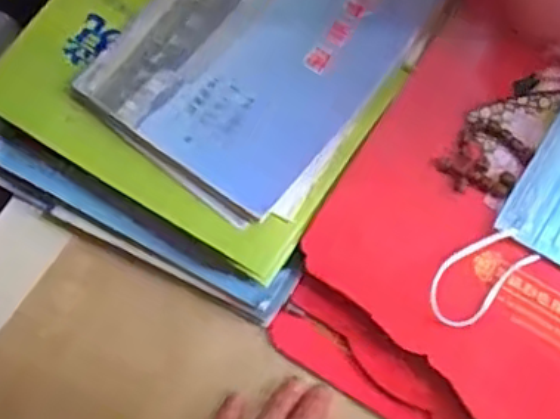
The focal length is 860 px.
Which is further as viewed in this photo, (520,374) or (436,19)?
(436,19)

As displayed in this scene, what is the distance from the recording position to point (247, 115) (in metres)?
0.534

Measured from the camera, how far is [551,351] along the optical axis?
472 mm

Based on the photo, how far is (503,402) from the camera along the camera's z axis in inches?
18.54

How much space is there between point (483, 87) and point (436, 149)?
0.051m

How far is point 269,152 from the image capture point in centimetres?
52.3

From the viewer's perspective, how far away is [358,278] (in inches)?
20.15

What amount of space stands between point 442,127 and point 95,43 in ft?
0.739

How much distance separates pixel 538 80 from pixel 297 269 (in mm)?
188

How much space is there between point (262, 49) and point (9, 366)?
0.842 ft

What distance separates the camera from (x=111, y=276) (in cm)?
56.7

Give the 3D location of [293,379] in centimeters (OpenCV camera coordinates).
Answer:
(0.8, 10.3, 52.4)

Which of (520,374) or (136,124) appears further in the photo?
(136,124)

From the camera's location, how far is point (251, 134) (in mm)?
530

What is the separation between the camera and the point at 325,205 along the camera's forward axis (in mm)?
521

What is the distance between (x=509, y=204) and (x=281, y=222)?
13.2 centimetres

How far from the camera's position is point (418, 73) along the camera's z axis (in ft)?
1.742

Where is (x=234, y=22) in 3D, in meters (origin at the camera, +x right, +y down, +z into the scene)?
(-0.028, -0.117, 0.551)

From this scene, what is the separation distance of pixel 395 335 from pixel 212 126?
0.167 meters

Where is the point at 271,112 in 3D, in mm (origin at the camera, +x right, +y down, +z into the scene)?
(-5, -59, 532)
